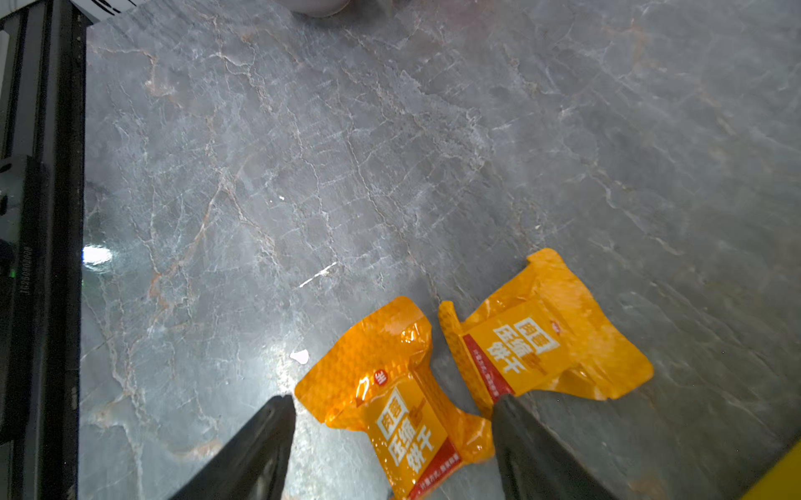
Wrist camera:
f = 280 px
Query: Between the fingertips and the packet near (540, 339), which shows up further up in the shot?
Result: The packet near (540, 339)
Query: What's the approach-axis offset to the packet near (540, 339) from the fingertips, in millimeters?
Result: 35 mm
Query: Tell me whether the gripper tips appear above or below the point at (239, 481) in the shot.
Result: Above
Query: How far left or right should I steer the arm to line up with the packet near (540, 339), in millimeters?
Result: Right: 67 mm
